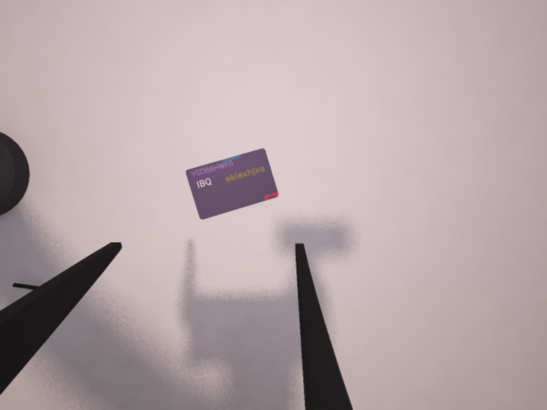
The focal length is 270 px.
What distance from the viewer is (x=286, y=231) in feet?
0.951

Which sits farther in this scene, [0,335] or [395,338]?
[395,338]

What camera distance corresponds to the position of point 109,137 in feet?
0.903

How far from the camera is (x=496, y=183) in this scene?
30.8cm

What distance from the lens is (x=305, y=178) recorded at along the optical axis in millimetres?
291

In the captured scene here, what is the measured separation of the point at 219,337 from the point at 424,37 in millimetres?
393

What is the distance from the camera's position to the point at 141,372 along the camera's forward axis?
0.915ft

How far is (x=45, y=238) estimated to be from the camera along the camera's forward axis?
0.889 ft

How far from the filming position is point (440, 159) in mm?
303

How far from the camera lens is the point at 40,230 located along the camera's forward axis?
10.65 inches

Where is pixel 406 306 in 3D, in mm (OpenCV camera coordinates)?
(147, 112, 301)

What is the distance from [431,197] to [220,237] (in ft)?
0.774

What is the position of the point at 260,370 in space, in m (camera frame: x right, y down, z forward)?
(-0.013, 0.176, 0.288)

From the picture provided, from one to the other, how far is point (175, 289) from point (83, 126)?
7.45 inches

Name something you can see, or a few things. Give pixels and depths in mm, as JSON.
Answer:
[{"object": "bolt", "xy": [24, 286], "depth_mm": 265}, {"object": "card", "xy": [232, 184], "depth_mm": 284}]

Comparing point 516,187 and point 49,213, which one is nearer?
point 49,213

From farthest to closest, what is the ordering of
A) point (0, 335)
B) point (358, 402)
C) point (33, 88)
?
point (358, 402) > point (33, 88) > point (0, 335)

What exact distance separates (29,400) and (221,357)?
0.192m
